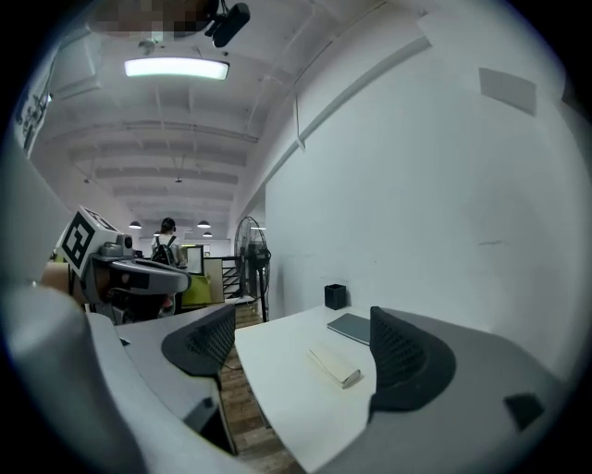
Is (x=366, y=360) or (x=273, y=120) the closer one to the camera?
(x=366, y=360)

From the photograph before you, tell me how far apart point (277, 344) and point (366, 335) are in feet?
1.086

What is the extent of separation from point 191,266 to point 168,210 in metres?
4.908

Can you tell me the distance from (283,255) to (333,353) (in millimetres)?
1213

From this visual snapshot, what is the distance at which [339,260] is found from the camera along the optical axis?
2.788ft

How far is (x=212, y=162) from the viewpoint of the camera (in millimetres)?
3451

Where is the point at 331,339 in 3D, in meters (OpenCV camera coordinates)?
(0.129, 0.386, 0.460)

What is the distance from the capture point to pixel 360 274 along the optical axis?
0.719m

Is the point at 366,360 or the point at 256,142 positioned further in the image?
the point at 256,142

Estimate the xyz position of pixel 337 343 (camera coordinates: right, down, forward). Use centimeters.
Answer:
(14.4, 38.2, 43.2)

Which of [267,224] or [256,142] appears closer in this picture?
[267,224]

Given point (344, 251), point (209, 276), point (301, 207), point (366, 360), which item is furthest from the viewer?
point (209, 276)

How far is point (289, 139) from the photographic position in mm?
1397

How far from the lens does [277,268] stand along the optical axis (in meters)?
1.689

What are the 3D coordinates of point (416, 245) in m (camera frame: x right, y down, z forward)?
(0.498, 0.032, 0.483)

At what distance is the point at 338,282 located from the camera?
85.5cm

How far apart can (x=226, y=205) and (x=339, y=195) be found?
5.861 m

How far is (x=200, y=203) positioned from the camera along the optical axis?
503.5cm

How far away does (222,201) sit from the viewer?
5395mm

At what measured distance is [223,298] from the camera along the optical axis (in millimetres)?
2659

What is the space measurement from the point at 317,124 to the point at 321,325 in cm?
149.5

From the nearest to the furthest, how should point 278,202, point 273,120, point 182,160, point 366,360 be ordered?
1. point 366,360
2. point 278,202
3. point 273,120
4. point 182,160

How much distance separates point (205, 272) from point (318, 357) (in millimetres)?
2945
